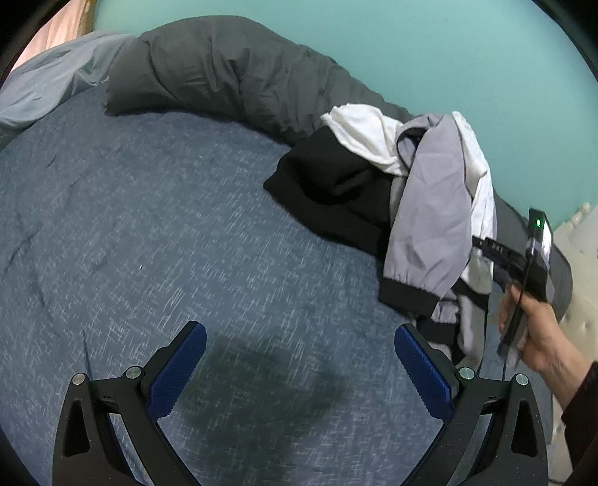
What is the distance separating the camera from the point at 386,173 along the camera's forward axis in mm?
348

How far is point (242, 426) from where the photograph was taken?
0.535 ft

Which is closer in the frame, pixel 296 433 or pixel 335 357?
pixel 296 433

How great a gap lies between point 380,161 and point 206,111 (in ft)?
1.134

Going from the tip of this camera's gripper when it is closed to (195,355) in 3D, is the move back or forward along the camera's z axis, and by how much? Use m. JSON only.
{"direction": "back", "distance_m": 0.036}

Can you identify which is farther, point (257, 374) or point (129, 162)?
point (129, 162)

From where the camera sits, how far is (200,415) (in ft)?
0.505

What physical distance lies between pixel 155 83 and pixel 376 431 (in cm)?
64.8

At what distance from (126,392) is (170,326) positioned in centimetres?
15.6

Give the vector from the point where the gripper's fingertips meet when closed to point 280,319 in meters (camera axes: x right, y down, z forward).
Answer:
(-0.021, 0.034, 0.109)

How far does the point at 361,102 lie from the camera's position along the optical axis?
396mm

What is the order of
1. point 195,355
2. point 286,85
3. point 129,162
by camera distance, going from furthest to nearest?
point 286,85 → point 129,162 → point 195,355

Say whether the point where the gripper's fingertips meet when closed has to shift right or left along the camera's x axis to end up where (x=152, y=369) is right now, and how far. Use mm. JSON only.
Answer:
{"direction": "left", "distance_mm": 54}

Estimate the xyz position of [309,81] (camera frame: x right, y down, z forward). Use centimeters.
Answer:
(1.8, -33.9, 35.5)

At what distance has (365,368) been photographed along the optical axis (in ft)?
0.805

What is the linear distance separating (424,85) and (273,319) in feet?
2.555

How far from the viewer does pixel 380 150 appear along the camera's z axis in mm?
332

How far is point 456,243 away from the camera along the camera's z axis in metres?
0.277

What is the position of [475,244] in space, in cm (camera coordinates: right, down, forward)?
(28.4, -1.8, 29.3)

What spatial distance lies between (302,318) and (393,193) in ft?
0.783

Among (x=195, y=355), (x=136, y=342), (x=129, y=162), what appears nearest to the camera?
(x=195, y=355)

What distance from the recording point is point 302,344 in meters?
0.233

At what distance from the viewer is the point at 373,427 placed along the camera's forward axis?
20.3 centimetres

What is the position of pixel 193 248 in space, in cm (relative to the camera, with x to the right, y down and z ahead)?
(-12.2, -0.8, 24.2)

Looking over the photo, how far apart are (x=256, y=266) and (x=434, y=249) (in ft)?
0.782

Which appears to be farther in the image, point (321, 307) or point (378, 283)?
point (378, 283)

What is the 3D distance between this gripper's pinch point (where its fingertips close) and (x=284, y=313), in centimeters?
11.9
